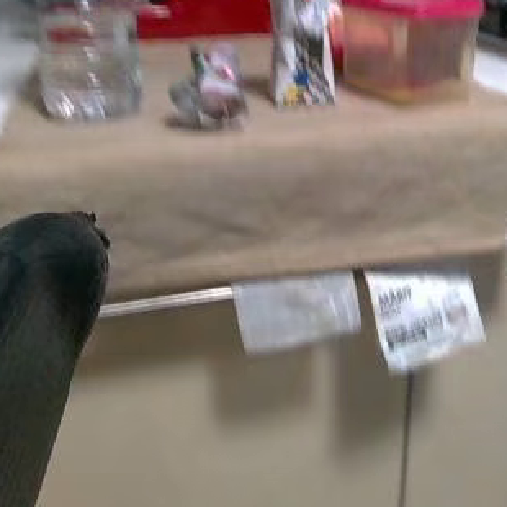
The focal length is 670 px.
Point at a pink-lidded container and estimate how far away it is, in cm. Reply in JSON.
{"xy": [408, 35], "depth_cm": 40.4}
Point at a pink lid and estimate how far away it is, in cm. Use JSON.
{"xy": [411, 2], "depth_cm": 41.2}
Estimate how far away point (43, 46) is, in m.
0.403
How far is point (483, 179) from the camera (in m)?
0.399
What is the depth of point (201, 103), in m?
0.377
